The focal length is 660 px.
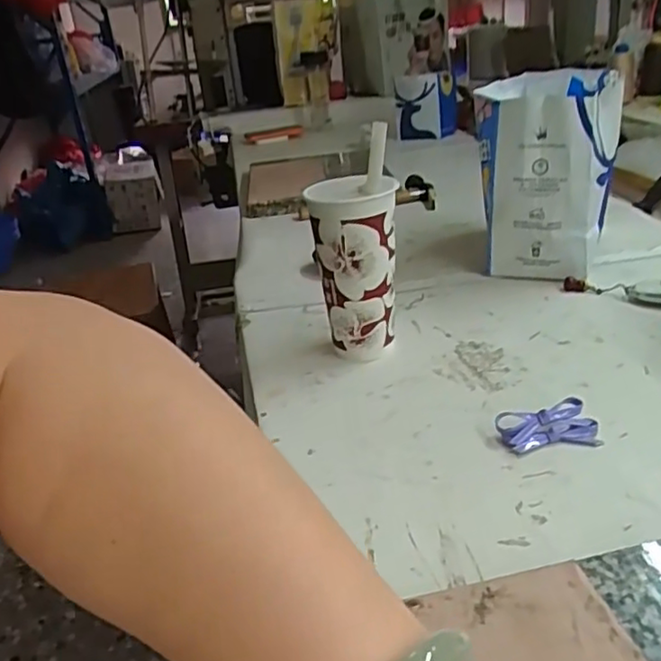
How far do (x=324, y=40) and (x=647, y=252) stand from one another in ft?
5.284

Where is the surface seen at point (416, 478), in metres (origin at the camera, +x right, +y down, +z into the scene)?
(0.064, 0.110, 0.491)

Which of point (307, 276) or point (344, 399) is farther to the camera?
point (307, 276)

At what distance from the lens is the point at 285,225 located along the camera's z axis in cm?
114.3

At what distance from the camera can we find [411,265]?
907 millimetres

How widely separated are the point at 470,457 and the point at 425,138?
52.96 inches

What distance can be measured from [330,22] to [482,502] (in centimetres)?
198.2

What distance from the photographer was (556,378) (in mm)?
598

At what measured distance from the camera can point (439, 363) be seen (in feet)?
2.104

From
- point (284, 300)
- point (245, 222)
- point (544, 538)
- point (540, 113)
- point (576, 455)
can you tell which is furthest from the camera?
point (245, 222)

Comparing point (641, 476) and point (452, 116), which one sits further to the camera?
point (452, 116)

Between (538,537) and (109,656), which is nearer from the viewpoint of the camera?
(538,537)

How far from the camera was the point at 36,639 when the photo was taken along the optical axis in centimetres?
126.6

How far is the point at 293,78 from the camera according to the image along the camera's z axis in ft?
6.770

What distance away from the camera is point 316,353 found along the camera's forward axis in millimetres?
690

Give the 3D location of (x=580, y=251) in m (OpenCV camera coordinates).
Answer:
(0.289, -0.091, 0.762)

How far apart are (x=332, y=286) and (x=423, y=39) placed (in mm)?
1764

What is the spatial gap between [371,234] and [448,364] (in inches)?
5.81

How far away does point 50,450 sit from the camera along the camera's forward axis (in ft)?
0.608

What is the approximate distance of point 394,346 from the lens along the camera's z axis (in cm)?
67.3

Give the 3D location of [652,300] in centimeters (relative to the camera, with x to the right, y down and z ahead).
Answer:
(34.7, -3.2, 70.9)

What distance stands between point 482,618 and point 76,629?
1.181 m

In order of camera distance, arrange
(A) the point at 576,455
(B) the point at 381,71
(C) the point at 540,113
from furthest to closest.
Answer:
(B) the point at 381,71 → (C) the point at 540,113 → (A) the point at 576,455
